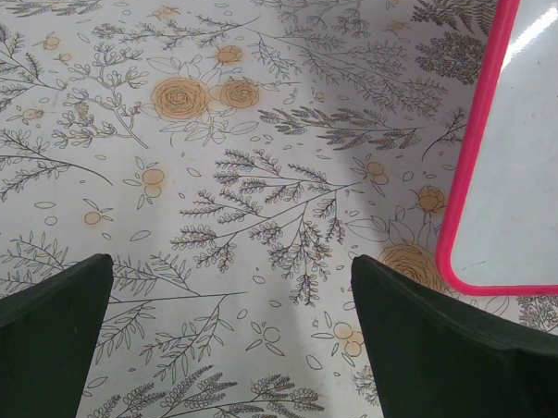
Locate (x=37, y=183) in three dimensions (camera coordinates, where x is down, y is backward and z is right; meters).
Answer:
(-0.015, -0.217, -0.140)

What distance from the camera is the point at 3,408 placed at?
2.97 inches

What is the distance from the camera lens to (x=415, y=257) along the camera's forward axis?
23.4 cm

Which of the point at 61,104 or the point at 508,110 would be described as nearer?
the point at 508,110

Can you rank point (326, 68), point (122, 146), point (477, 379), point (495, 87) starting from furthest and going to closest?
point (326, 68) → point (122, 146) → point (495, 87) → point (477, 379)

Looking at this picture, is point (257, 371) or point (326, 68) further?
point (326, 68)

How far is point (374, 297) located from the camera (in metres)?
0.13

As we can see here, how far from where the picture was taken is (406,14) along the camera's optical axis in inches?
13.67

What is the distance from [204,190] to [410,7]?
25.4 centimetres

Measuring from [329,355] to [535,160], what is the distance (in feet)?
0.42

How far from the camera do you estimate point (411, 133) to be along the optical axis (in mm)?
281

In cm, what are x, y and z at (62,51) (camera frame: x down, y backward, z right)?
(-11.3, -26.9, -15.5)

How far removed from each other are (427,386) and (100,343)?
15.1 centimetres

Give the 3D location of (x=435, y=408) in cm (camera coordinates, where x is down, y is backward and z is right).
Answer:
(4.5, -9.2, 3.5)

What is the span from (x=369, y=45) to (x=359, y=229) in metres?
0.17

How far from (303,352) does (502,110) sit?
0.454 ft

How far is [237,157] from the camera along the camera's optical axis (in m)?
0.25

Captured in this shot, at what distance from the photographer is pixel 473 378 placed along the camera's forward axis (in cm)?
7.8

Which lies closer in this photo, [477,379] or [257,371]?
[477,379]

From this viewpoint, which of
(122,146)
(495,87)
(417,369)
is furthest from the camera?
(122,146)

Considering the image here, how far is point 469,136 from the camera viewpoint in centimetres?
17.3

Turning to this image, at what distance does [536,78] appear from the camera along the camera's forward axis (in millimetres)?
167

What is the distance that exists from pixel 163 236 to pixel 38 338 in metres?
0.13
